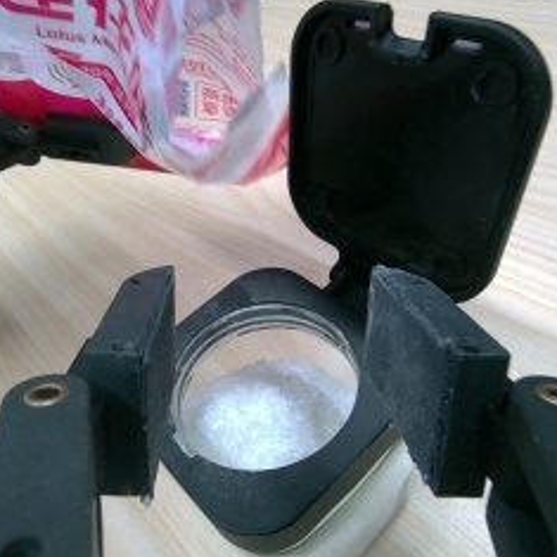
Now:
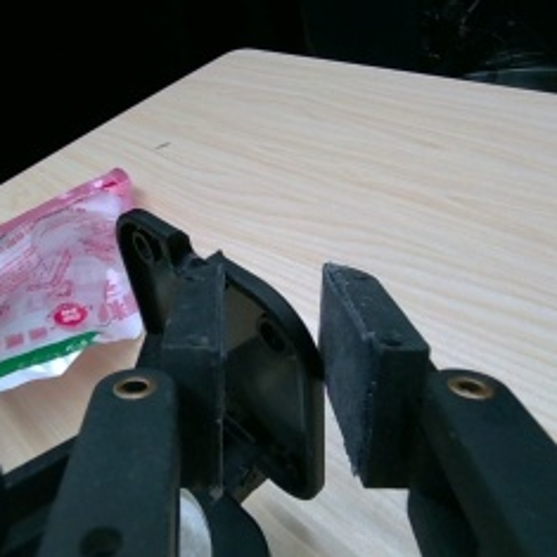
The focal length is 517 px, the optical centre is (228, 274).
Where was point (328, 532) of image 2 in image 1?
hidden
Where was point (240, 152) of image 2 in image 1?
hidden
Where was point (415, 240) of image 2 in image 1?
hidden
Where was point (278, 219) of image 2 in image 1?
hidden
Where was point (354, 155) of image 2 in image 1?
hidden
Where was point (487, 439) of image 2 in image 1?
on the gripper
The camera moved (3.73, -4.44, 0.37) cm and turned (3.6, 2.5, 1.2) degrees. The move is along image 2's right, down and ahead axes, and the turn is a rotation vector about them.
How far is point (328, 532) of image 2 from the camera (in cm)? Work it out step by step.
Match in image 1: hidden, so can't triangulate
Depth ~ 21.8 cm
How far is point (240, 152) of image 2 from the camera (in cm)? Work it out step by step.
Match in image 1: hidden, so can't triangulate
Depth ~ 46.3 cm
